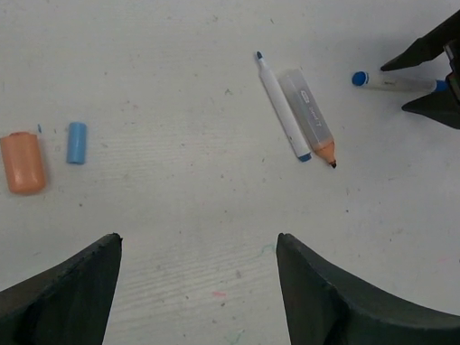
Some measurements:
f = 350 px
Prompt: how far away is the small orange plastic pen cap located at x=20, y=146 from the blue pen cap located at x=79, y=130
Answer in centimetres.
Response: 4.2

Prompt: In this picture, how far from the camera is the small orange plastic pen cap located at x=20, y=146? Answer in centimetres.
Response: 23.8

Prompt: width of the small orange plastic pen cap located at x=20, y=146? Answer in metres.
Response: 0.024

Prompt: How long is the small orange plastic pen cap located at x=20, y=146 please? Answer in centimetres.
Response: 4.2

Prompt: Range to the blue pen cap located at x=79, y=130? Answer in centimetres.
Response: 26.2

